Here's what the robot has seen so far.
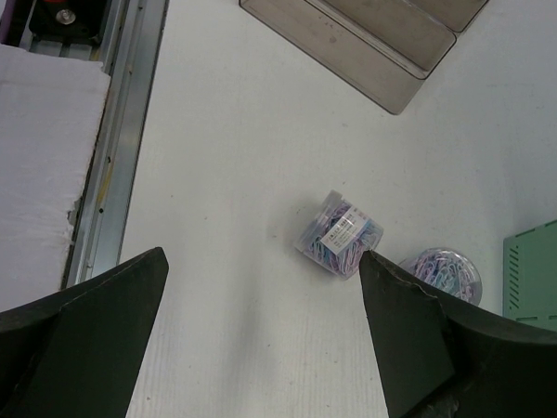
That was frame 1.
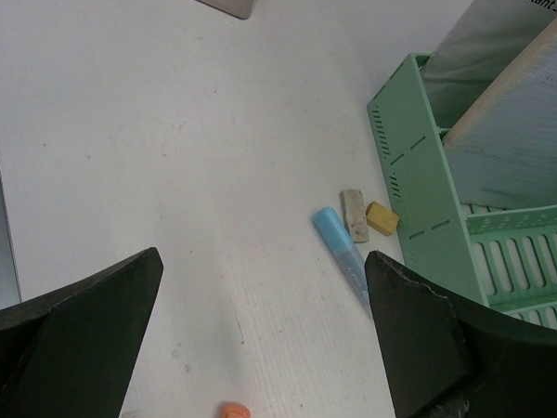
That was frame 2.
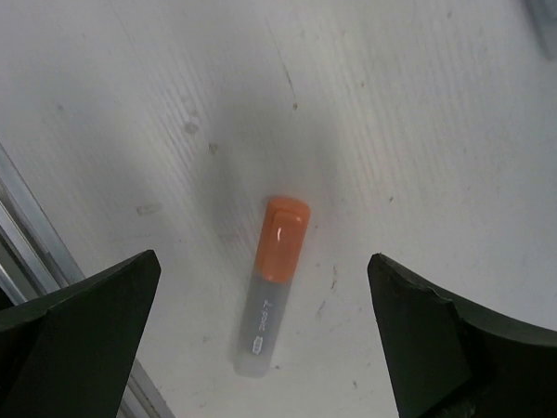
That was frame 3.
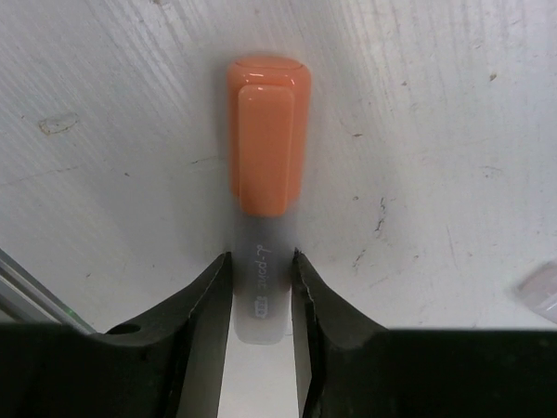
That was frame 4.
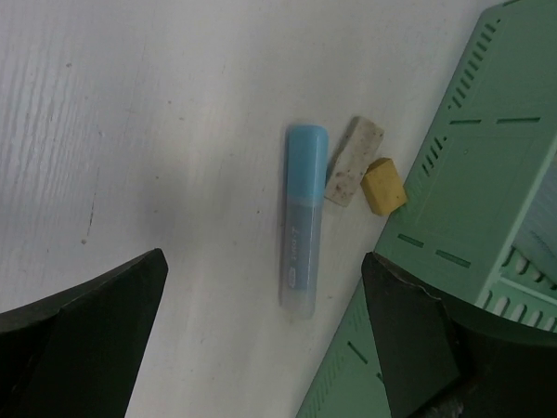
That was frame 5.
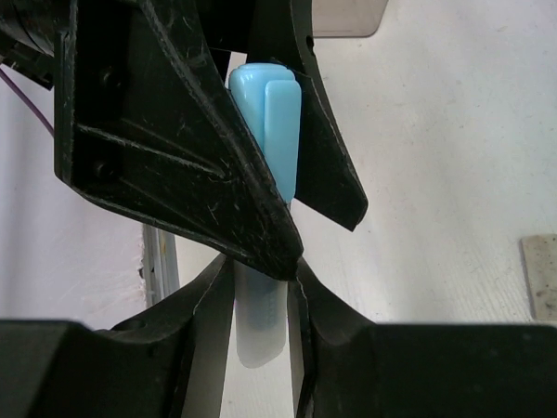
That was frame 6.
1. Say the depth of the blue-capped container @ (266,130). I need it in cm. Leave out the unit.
11.2
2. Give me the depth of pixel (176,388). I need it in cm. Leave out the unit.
6.0
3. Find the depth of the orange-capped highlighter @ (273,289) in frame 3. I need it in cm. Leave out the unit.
20.4
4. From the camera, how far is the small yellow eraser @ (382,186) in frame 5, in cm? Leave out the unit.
23.3
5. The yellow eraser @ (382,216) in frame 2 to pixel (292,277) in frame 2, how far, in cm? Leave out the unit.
11.1
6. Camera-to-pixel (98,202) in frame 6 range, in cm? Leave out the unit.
11.7
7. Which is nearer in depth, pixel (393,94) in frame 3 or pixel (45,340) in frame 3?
pixel (45,340) in frame 3
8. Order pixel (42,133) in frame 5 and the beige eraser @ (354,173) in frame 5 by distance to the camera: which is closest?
pixel (42,133) in frame 5
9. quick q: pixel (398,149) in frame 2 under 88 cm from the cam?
Yes
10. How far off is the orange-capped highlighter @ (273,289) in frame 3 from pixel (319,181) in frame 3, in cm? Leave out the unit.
6.5
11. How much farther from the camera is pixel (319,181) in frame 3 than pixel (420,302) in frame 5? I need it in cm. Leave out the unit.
10.7
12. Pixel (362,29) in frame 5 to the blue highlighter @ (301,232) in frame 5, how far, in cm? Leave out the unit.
12.9
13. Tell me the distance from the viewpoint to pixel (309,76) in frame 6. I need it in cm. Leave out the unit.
14.9
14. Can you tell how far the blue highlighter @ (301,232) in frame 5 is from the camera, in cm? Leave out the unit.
21.6
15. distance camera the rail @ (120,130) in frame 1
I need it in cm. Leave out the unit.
36.1
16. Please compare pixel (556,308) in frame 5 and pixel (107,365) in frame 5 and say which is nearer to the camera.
pixel (107,365) in frame 5
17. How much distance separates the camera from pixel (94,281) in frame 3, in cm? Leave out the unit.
10.5
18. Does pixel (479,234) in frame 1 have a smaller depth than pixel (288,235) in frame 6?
No
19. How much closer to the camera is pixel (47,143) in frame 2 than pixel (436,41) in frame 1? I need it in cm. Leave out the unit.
6.7
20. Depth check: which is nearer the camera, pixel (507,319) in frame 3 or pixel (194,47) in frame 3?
pixel (507,319) in frame 3
